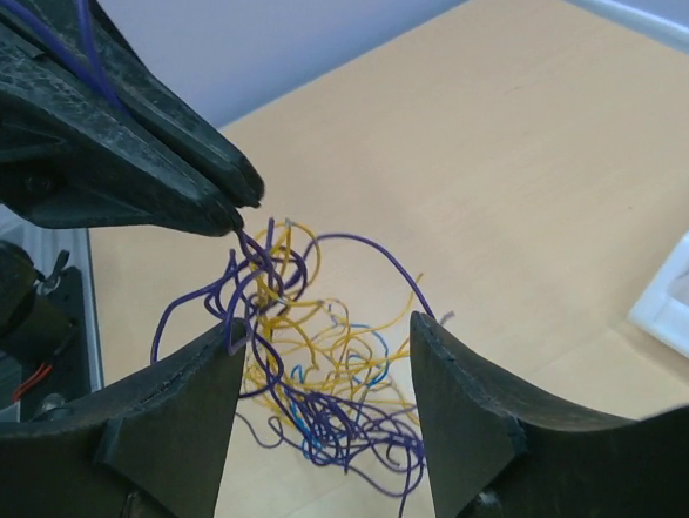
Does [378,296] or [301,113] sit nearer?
[378,296]

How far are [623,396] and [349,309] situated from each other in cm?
22.4

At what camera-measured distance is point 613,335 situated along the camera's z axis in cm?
35.1

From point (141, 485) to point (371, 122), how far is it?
54.8 cm

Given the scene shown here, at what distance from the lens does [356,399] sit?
0.372m

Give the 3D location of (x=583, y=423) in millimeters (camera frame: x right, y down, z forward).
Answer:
(32, 22, 62)

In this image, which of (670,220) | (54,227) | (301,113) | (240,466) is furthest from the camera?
(301,113)

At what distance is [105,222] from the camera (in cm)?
12.4

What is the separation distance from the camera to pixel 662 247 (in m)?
0.382

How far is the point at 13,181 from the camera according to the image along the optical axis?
0.127 metres

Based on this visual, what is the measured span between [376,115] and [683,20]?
0.369 metres

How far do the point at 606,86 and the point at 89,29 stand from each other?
55.7 centimetres

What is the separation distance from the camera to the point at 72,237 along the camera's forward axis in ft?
1.944

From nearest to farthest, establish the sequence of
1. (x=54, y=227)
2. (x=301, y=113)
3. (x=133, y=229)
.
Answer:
1. (x=54, y=227)
2. (x=133, y=229)
3. (x=301, y=113)

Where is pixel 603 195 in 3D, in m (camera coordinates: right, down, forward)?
(0.240, -0.059, 0.427)

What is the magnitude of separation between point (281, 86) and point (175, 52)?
0.515 feet

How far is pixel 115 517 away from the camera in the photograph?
6.6 centimetres

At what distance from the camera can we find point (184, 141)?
94mm

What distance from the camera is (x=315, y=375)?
0.394 m

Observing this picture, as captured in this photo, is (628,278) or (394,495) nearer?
(394,495)

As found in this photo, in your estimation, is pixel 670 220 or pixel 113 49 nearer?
pixel 113 49

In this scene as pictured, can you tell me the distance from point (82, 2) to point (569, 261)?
1.290 ft

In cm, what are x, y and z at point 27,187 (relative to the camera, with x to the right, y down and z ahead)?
(-8.9, -2.0, 12.8)
